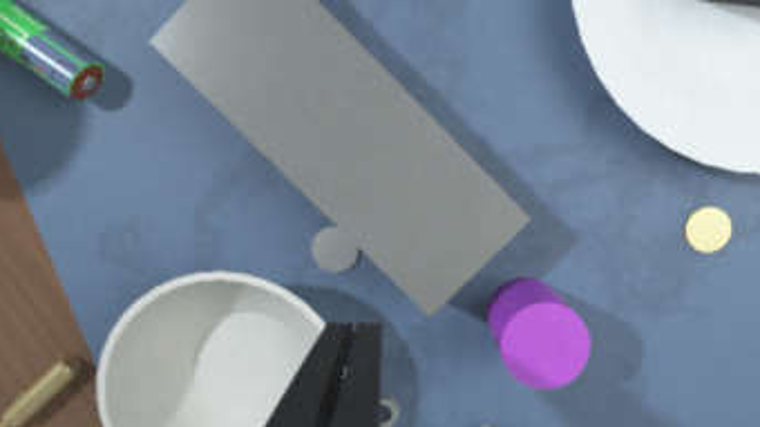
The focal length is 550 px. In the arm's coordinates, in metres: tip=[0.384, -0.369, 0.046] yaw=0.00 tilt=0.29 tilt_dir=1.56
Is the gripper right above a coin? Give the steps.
Coin: at (334, 249)
Spot straight below the gripper: (380, 274)
Gap right in the image ≈ -0.020 m
Gap up in the image ≈ 0.011 m
Image right, in the arm's axes = (cos(yaw), sin(yaw)) = (cos(0.00), sin(0.00)) = (1.000, 0.000)
Image up, in the arm's axes = (-sin(yaw), cos(yaw)) = (0.000, 1.000)
Move = gap right · image right + gap up · image up = -0.020 · (1.000, 0.000) + 0.011 · (0.000, 1.000) = (-0.020, 0.011) m
New position = tip + move = (0.384, -0.369) + (-0.020, 0.011) = (0.364, -0.358) m
Length of the move = √((-0.020)² + 0.011²) = 0.023 m
Lined up (within 0.02 m)? 0.023 ≥ 0.02, so no
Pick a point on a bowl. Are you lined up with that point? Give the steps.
Bowl: at (200, 378)
Spot straight below the gripper: (380, 274)
Gap right in the image ≈ -0.079 m
Gap up in the image ≈ -0.048 m
Image right, in the arm's axes = (cos(yaw), sin(yaw)) = (cos(0.00), sin(0.00)) = (1.000, 0.000)
Image up, in the arm's axes = (-sin(yaw), cos(yaw)) = (0.000, 1.000)
Move = gap right · image right + gap up · image up = -0.079 · (1.000, 0.000) + (-0.048) · (0.000, 1.000) = (-0.079, -0.048) m
New position = tip + move = (0.384, -0.369) + (-0.079, -0.048) = (0.305, -0.417) m
Length of the move = √((-0.079)² + (-0.048)²) = 0.092 m
Lined up (within 0.02 m)? 0.092 ≥ 0.02, so no
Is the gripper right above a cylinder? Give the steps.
Cylinder: at (537, 334)
Spot straight below the gripper: (380, 274)
Gap right in the image ≈ 0.061 m
Gap up in the image ≈ -0.011 m
Image right, in the arm's axes = (cos(yaw), sin(yaw)) = (cos(0.00), sin(0.00)) = (1.000, 0.000)
Image up, in the arm's axes = (-sin(yaw), cos(yaw)) = (0.000, 1.000)
Move = gap right · image right + gap up · image up = 0.061 · (1.000, 0.000) + (-0.011) · (0.000, 1.000) = (0.061, -0.011) m
New position = tip + move = (0.384, -0.369) + (0.061, -0.011) = (0.445, -0.380) m
Length of the move = √(0.061² + (-0.011)²) = 0.062 m
Lined up (within 0.02 m)? 0.062 ≥ 0.02, so no
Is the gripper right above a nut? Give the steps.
Nut: at (394, 410)
Spot straight below the gripper: (380, 274)
Gap right in the image ≈ 0.008 m
Gap up in the image ≈ -0.059 m
Image right, in the arm's axes = (cos(yaw), sin(yaw)) = (cos(0.00), sin(0.00)) = (1.000, 0.000)
Image up, in the arm's axes = (-sin(yaw), cos(yaw)) = (0.000, 1.000)
Move = gap right · image right + gap up · image up = 0.008 · (1.000, 0.000) + (-0.059) · (0.000, 1.000) = (0.008, -0.059) m
New position = tip + move = (0.384, -0.369) + (0.008, -0.059) = (0.392, -0.428) m
Length of the move = √(0.008² + (-0.059)²) = 0.060 m
Lined up (within 0.02 m)? 0.060 ≥ 0.02, so no
